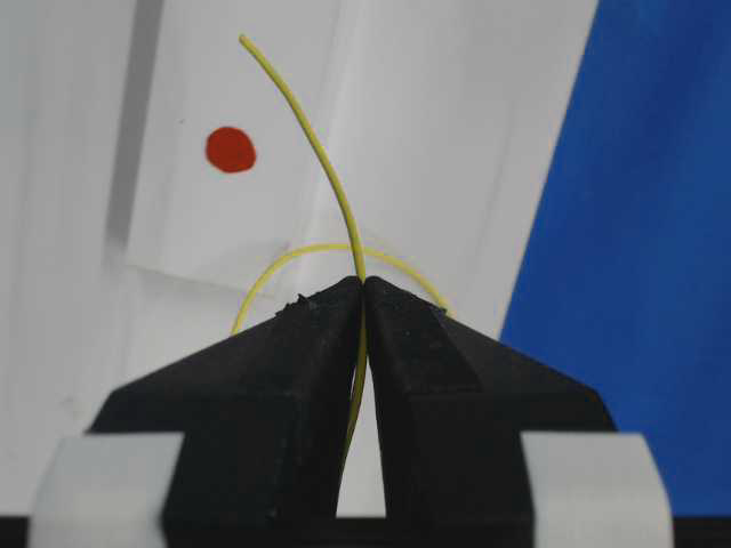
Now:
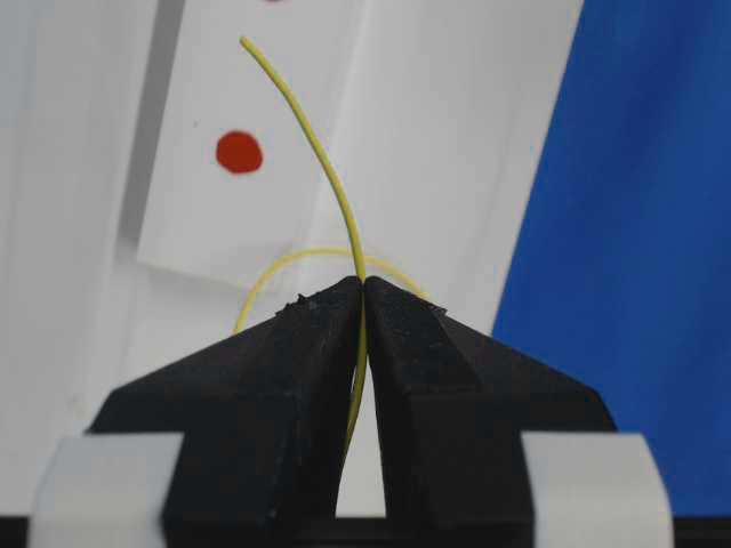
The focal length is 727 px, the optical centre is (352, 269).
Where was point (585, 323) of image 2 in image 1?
[599, 322]
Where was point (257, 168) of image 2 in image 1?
[250, 166]
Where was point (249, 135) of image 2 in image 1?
[241, 132]
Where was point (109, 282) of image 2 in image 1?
[101, 283]
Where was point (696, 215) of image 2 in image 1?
[719, 208]
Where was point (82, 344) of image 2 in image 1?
[76, 346]
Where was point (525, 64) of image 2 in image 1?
[538, 49]
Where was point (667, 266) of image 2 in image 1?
[687, 262]
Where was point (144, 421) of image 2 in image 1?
on the gripper
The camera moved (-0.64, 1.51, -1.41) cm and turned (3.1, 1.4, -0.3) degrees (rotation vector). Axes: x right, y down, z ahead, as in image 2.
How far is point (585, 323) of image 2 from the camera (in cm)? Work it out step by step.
Match in image 1: (599, 322)
Lens distortion: small
Corrected for the turn = (599, 322) rotated by (-3.1, -1.4, 0.3) degrees = (580, 362)
Parallax in y = 362 - 323 = 39 px
Pixels from centre = 362 - 269 = 93 px
Depth = (focal length × move down - pixels from centre × move ahead) / parallax = (727 × 1.51 - 93 × (-1.41)) / 39 = (1097.77 - (-131.13)) / 39 = 1228.9 / 39 = 31.5 cm
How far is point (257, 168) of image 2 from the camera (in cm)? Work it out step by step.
Match in image 1: (250, 166)
Lens distortion: small
Corrected for the turn = (250, 166) rotated by (-3.1, -1.4, 0.3) degrees = (233, 205)
Parallax in y = 205 - 168 = 37 px
Pixels from centre = 205 - 269 = -64 px
Depth = (focal length × move down - pixels from centre × move ahead) / parallax = (727 × 1.51 - (-64) × (-1.41)) / 37 = (1097.77 - 90.24) / 37 = 1007.53 / 37 = 27.2 cm
